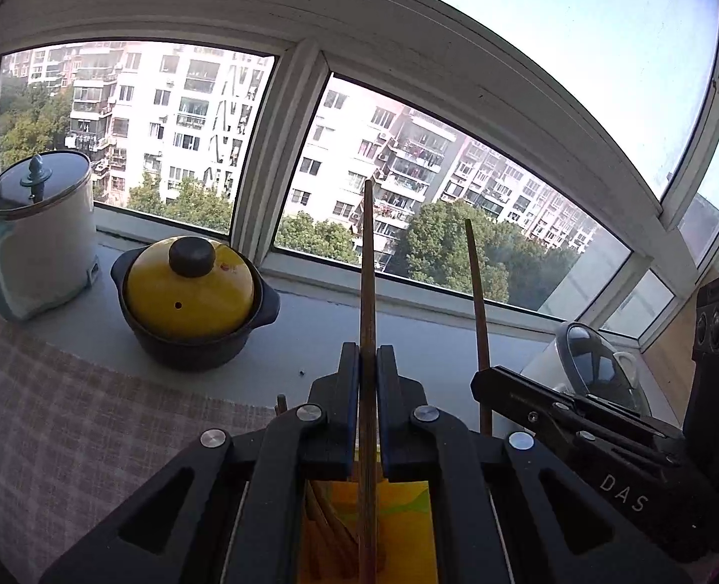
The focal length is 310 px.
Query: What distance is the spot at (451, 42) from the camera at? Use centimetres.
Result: about 24.2 centimetres
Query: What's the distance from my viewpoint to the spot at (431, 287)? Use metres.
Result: about 0.583 metres
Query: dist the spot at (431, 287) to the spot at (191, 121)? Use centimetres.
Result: about 50.0 centimetres
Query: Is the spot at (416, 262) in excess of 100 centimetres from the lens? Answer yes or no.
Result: no
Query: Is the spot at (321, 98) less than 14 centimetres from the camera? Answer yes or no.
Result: no
